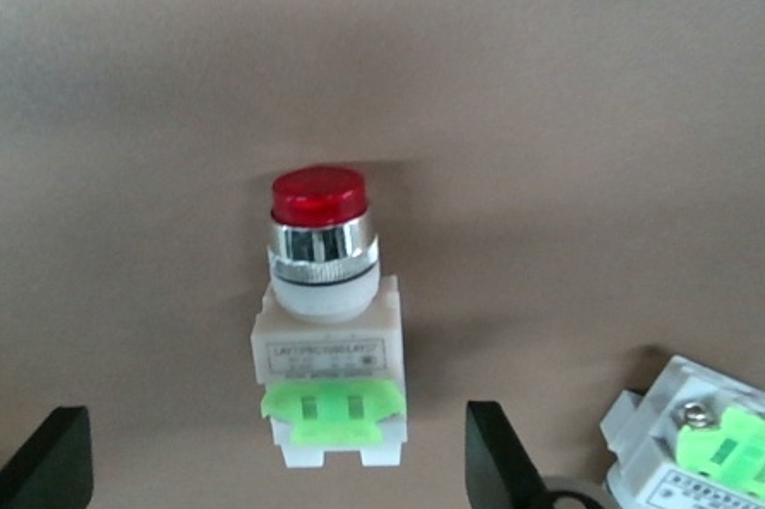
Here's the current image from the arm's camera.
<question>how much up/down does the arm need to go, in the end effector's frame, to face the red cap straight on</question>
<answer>Up 5.7 cm</answer>
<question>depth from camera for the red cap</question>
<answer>15.7 cm</answer>
